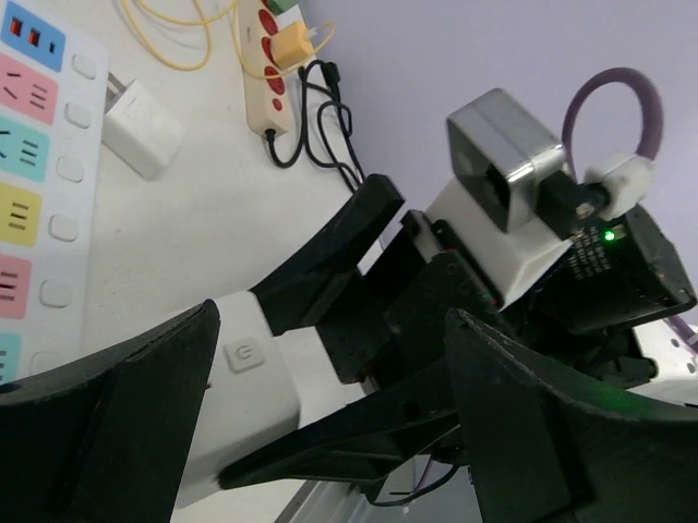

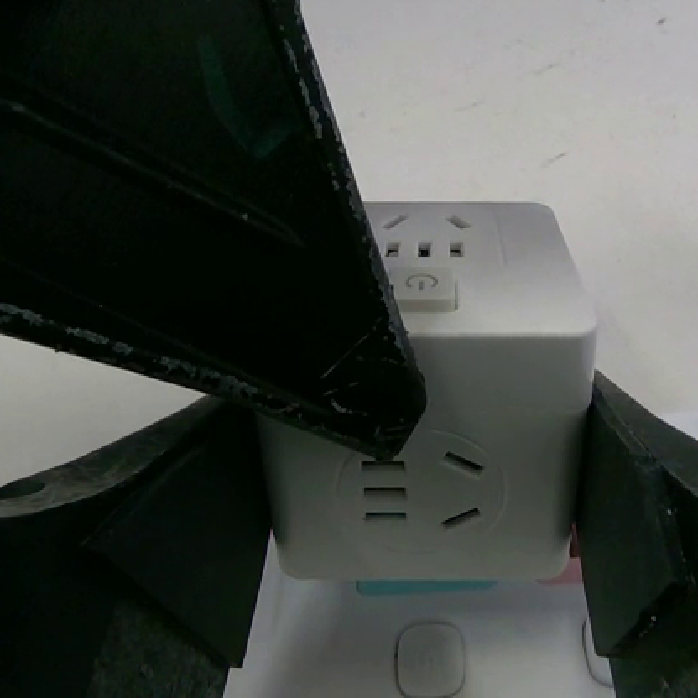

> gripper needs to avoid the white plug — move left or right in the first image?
right
